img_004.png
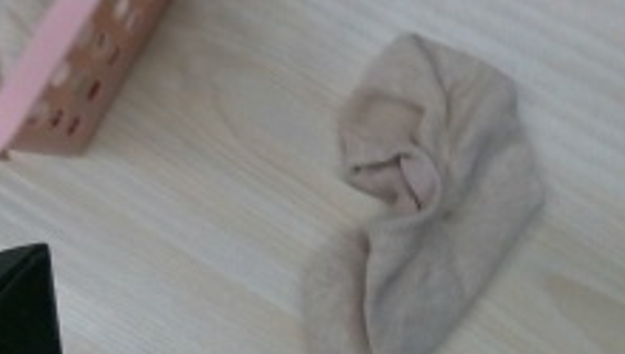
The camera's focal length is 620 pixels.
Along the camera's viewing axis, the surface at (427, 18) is two hundred fifty-three millimetres out.
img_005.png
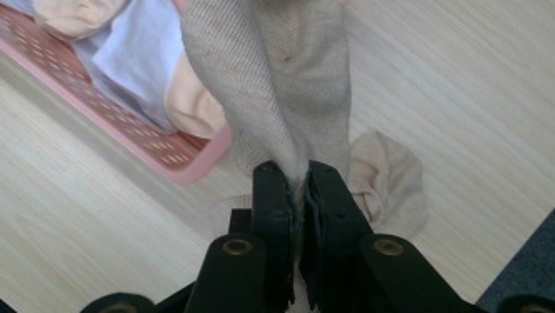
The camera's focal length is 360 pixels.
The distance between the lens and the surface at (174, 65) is two hundred eighty-three millimetres.
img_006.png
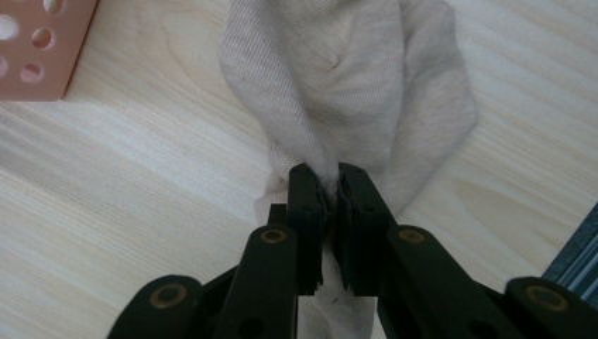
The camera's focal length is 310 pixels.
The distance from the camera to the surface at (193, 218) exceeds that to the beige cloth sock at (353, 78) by forty-seven millimetres.
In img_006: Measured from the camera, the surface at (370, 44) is one hundred seven millimetres away.
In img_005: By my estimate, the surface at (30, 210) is two hundred ninety-seven millimetres from the camera.
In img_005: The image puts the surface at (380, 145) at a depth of three hundred one millimetres.
